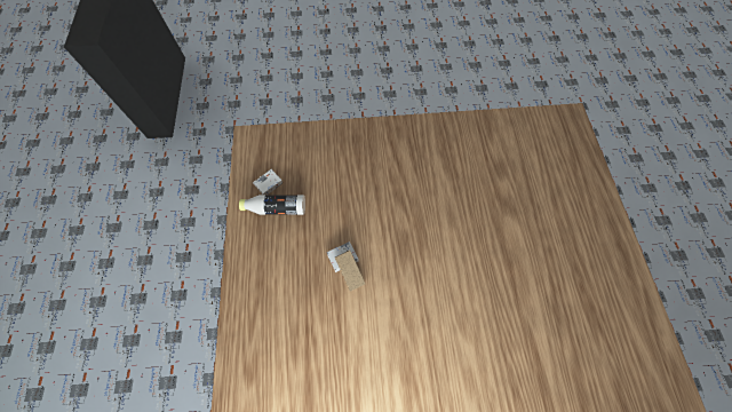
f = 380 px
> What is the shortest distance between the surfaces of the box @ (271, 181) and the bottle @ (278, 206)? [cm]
1.0
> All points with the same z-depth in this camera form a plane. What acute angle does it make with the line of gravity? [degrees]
65
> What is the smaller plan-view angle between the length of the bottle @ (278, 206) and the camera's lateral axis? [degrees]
0
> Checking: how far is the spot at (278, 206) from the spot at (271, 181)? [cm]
9.9
